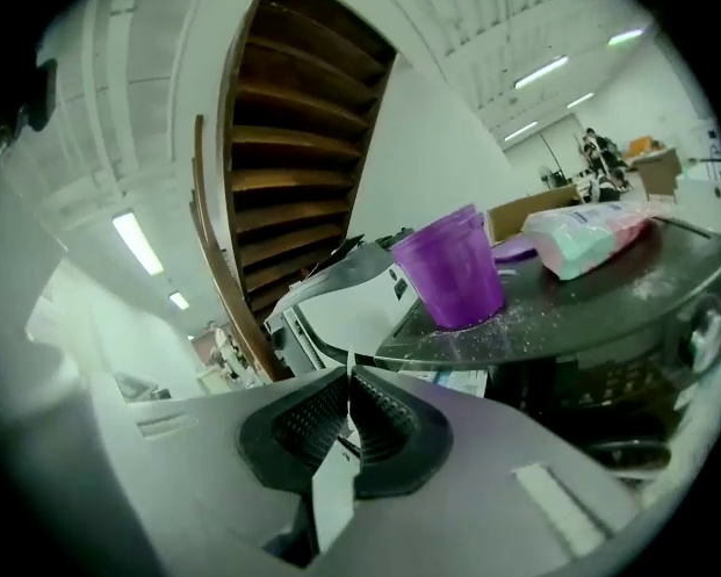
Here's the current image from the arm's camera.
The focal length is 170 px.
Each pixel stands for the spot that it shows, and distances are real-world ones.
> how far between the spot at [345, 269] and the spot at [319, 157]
Just about 45.2in.
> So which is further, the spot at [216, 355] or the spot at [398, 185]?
The spot at [216, 355] is the more distant one.
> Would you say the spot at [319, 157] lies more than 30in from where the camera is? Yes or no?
yes
